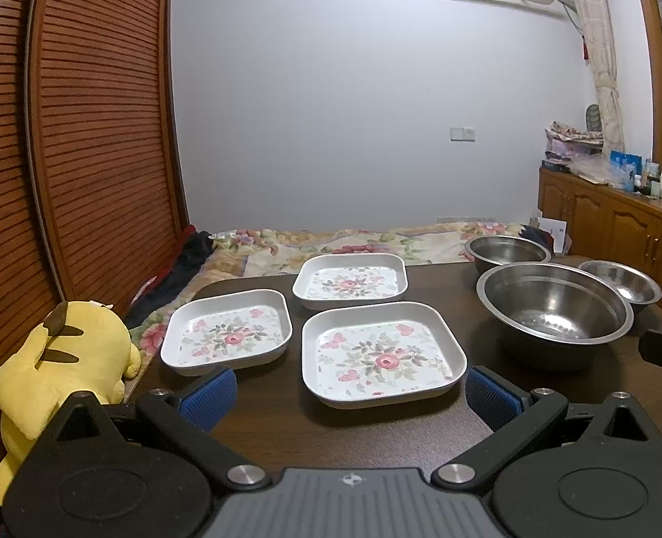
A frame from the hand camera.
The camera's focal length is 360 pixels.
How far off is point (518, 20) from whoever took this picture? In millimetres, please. 1723 mm
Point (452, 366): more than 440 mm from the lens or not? no
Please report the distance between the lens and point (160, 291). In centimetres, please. 102.0 cm
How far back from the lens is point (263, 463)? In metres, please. 0.238 m
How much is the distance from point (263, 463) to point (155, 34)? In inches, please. 58.0 in
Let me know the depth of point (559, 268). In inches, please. 14.4 in
